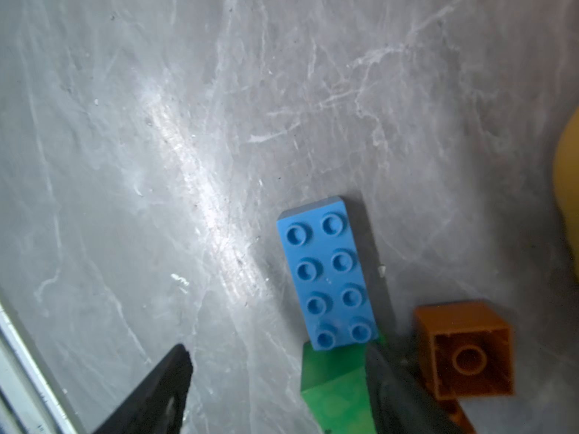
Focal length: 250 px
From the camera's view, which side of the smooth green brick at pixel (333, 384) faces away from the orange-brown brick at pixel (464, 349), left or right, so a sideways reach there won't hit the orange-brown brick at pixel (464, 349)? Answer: Left.
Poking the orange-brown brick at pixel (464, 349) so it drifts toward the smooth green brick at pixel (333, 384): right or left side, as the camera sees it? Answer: Right.
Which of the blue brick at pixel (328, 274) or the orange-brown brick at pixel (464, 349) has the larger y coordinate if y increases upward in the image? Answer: The blue brick.
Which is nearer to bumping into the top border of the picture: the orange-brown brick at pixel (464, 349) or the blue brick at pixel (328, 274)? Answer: The blue brick.
